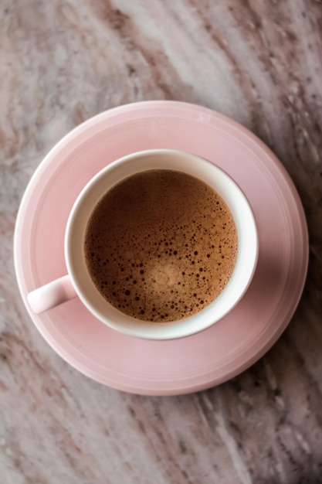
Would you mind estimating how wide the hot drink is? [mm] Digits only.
72
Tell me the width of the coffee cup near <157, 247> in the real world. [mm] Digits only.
90
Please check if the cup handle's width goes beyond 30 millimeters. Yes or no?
No
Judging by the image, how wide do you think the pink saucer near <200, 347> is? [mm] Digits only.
139
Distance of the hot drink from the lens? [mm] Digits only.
377
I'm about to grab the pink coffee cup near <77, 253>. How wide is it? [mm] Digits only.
82
